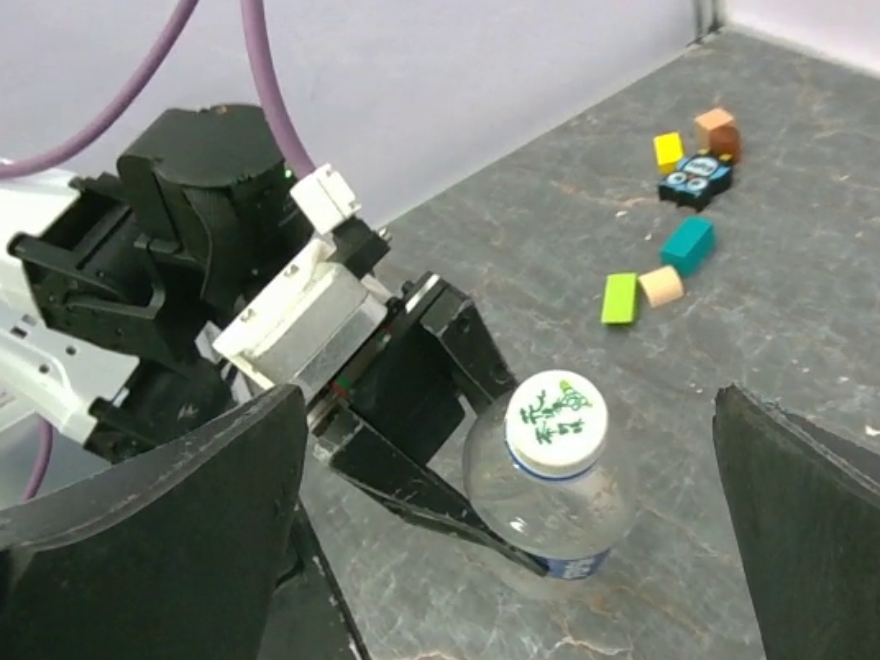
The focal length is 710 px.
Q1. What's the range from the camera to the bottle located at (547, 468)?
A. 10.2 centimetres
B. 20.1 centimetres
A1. B. 20.1 centimetres

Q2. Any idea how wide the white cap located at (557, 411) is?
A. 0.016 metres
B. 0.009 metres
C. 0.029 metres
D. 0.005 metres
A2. C. 0.029 metres

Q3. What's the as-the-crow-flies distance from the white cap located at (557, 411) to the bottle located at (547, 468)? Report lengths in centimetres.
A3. 1.6 centimetres

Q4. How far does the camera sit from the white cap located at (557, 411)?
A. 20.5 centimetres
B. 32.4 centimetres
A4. A. 20.5 centimetres

